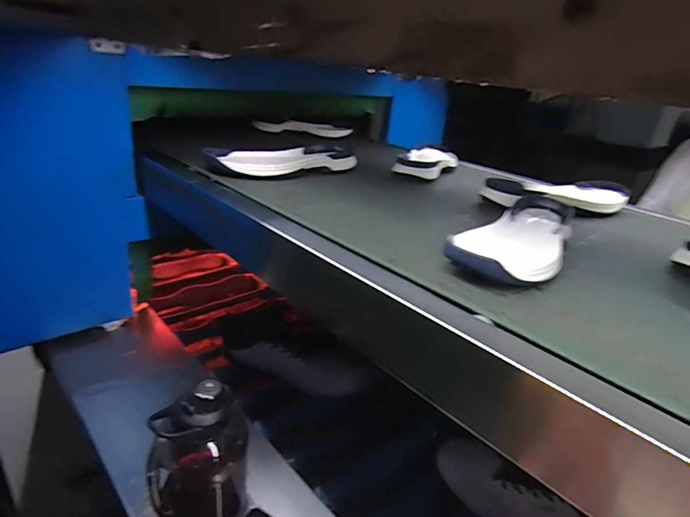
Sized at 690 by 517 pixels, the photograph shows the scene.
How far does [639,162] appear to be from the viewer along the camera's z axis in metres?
1.925

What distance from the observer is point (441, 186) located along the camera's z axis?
0.953 metres

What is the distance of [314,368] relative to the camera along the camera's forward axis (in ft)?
3.154

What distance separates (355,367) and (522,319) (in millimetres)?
557

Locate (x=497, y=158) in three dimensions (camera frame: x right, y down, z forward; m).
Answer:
(0.658, -0.432, 1.869)

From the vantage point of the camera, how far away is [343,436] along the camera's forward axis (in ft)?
2.925

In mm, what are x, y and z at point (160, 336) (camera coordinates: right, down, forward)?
(-516, 219, 1211)

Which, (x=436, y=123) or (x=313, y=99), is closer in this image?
(x=313, y=99)

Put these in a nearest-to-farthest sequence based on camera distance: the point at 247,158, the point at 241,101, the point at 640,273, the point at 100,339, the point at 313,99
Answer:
1. the point at 640,273
2. the point at 247,158
3. the point at 100,339
4. the point at 241,101
5. the point at 313,99

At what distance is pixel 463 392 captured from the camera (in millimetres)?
816

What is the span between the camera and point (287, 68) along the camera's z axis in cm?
107.7

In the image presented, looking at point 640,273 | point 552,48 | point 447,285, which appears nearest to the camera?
point 552,48

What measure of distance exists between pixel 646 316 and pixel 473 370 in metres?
0.373

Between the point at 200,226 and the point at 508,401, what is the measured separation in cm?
91.1

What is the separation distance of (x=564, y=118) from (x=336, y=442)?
1.668 meters

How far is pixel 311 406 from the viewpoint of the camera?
36.74 inches

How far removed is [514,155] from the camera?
188.8cm

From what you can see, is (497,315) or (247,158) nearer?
(497,315)

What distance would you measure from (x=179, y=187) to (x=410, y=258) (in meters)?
0.669

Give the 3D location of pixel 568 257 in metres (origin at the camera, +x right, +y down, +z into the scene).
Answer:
(0.325, -0.001, 0.631)

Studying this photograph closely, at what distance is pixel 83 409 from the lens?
843 millimetres

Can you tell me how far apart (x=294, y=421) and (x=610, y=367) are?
67.1 centimetres

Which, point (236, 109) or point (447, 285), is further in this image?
point (236, 109)
